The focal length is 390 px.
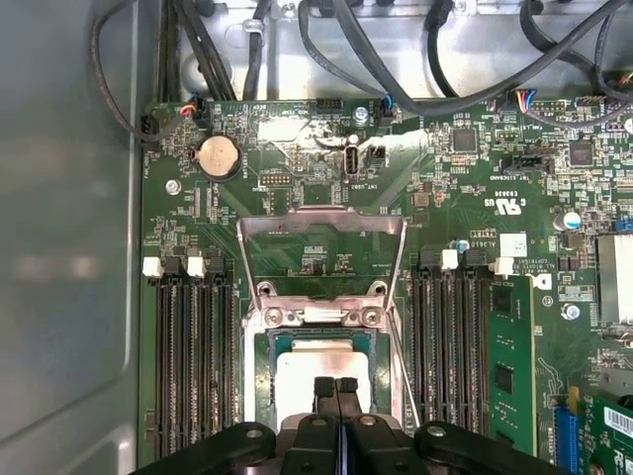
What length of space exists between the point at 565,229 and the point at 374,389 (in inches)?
4.72

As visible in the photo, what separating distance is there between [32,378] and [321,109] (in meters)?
0.160

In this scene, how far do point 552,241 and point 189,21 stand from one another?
0.720 feet

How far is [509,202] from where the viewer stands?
0.193 m

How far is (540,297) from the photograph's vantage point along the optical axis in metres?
0.190

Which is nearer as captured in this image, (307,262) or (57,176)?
(57,176)

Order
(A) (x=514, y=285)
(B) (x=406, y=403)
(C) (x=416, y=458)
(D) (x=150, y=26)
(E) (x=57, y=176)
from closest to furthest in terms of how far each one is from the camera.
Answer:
(C) (x=416, y=458)
(E) (x=57, y=176)
(A) (x=514, y=285)
(B) (x=406, y=403)
(D) (x=150, y=26)

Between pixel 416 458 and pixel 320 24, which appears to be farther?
pixel 320 24

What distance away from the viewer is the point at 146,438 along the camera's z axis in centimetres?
18.8

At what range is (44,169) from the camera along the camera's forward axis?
0.131 meters

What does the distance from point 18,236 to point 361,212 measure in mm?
135

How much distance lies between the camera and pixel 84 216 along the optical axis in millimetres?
154

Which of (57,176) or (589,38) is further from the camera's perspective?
(589,38)

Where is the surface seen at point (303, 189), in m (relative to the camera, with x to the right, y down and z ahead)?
(-0.005, -0.026, 0.196)

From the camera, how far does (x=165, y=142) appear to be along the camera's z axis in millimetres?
199

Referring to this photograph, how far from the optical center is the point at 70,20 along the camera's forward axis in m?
0.145

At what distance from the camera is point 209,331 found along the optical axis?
189mm

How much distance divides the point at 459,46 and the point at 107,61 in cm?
17.7

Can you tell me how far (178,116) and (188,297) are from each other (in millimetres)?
85

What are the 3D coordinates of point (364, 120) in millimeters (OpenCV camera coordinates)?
(25, -61, 196)

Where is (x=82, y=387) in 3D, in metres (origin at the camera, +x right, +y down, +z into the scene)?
(-0.090, 0.057, 0.152)

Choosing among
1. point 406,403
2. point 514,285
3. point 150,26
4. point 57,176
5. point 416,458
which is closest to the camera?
point 416,458

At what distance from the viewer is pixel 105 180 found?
6.68 inches
